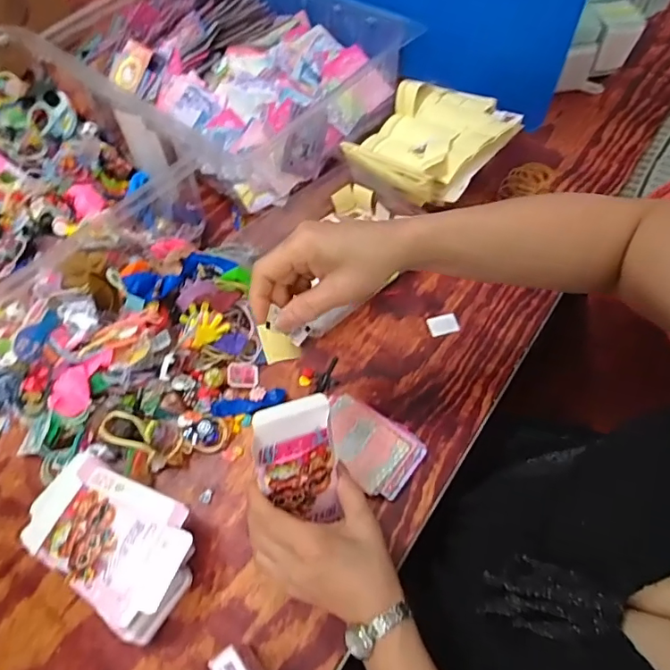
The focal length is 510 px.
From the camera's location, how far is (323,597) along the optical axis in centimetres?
37.5

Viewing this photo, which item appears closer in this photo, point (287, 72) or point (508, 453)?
point (508, 453)

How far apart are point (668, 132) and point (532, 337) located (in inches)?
26.14

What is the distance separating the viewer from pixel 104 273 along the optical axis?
0.567m

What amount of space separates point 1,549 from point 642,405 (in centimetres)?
78.5

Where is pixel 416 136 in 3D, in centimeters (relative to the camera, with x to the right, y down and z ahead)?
(10.6, -25.7, 65.5)

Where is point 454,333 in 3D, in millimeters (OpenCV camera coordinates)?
(136, -2, 576)

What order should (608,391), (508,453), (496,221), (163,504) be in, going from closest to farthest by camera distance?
(496,221)
(163,504)
(508,453)
(608,391)

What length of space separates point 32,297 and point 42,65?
1.144 ft

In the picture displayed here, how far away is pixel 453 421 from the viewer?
0.527 m

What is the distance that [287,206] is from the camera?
2.159 feet

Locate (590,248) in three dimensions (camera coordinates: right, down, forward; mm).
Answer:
(203, -68, 402)

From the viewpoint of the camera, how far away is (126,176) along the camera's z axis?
2.208 feet

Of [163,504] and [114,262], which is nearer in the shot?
[163,504]

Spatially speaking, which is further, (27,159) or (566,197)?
(27,159)

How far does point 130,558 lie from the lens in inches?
16.82

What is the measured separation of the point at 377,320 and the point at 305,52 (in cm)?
42.4

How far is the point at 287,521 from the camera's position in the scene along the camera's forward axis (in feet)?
1.237

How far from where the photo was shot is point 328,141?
704mm

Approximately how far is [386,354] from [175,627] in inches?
13.10

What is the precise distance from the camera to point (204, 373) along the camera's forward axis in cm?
55.6

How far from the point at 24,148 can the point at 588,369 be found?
80.9cm

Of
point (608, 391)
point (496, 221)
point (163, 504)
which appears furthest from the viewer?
point (608, 391)
